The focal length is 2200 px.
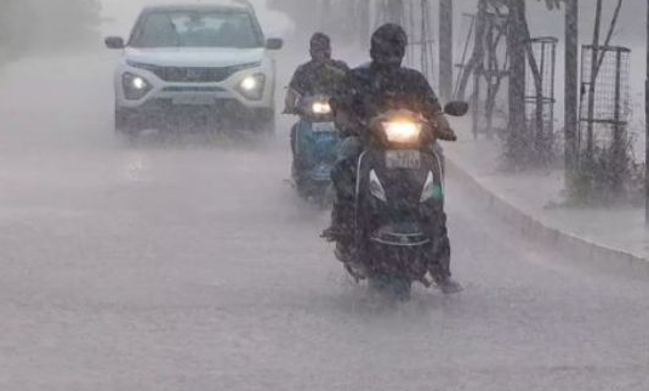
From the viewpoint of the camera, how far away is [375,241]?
11.6 m

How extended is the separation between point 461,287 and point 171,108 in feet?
41.0

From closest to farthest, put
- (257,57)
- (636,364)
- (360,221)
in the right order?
(636,364)
(360,221)
(257,57)

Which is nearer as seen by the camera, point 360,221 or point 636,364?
point 636,364

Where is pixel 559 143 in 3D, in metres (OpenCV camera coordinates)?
(2.21, -0.48, 20.65)

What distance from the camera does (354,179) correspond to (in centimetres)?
1208

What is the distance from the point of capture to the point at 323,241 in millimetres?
15170

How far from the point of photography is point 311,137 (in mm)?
17183

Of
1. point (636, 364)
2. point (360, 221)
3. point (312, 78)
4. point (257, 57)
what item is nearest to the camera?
point (636, 364)

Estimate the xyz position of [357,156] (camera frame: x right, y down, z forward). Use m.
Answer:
(0.18, -0.22, 12.05)

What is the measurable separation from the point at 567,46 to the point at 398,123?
6.50 meters

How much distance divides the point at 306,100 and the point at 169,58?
321 inches

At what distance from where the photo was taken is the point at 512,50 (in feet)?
68.8

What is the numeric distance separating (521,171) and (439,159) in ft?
26.8

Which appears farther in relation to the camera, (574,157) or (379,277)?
(574,157)

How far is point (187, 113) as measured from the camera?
24.5 metres

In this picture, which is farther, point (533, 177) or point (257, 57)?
point (257, 57)

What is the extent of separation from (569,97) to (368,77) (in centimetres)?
635

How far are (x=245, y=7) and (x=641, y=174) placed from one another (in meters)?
9.92

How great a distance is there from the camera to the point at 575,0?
1762 cm

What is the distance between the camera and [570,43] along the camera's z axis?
1780cm

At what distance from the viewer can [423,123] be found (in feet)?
38.0

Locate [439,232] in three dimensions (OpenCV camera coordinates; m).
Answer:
(0.61, 0.20, 11.67)
